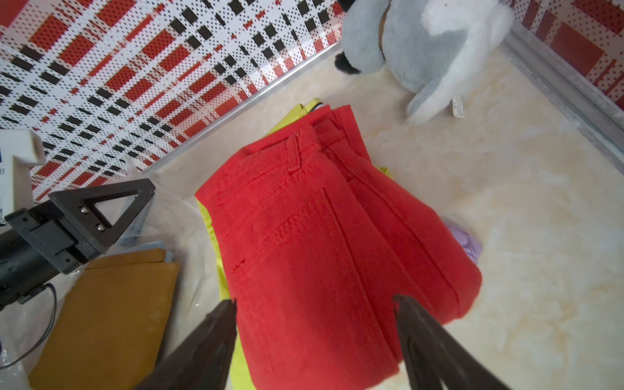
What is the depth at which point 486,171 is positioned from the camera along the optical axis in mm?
274

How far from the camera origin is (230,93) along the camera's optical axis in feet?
1.82

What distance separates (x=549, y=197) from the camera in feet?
0.79

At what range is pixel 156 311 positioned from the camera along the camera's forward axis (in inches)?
14.73

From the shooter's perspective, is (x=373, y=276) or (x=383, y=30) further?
(x=383, y=30)

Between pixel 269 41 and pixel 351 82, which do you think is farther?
pixel 269 41

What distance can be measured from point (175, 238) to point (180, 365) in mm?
501

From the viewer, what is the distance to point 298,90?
0.47 metres

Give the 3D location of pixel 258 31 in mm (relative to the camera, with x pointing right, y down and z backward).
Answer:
(-115, -313, -454)

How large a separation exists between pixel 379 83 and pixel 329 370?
1.279 feet

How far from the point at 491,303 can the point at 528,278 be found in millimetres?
44

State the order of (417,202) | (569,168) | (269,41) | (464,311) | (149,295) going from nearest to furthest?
(464,311) < (417,202) < (569,168) < (149,295) < (269,41)

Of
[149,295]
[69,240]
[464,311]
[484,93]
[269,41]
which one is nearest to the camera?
[464,311]

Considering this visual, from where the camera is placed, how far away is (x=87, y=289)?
0.43 metres

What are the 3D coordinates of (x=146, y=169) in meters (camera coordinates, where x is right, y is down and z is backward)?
(-0.511, -0.066, -0.666)

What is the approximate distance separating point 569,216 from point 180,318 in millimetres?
577

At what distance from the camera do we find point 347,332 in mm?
128

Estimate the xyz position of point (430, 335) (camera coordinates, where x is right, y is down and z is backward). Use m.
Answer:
(0.036, 0.041, -0.068)

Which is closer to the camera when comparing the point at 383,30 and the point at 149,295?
the point at 383,30

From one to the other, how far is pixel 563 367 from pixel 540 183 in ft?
0.55

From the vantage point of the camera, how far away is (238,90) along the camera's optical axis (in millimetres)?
552

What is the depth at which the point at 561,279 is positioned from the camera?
0.22m

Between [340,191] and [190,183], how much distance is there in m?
0.47
